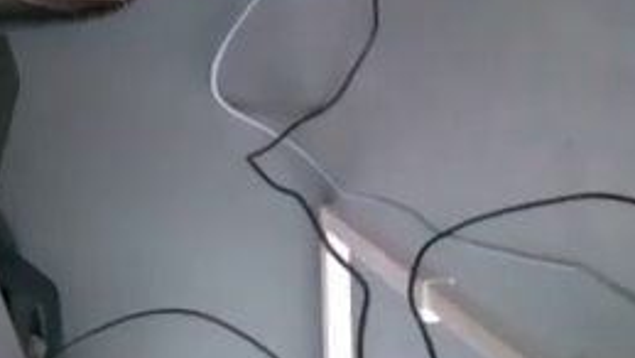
Range to point (584,229) (metres)?
roughly 1.318 metres
How far is point (596,126) from point (288,185) (metres)?
roughly 0.501 metres
What distance separates point (275,334) from point (584,229) (metres)?
roughly 0.523 metres
Please tell me the depth of point (275,334) as seen from the camera. (Unit: metres)
roughly 1.199 metres
Please give distance of point (285,192) from point (170,165). (Unit: metres)
roughly 0.171 metres
Estimate depth: point (288,185). (Unit: metres)
roughly 1.159 metres
From the camera, how far is point (464,104) (metres)?
roughly 1.205 metres
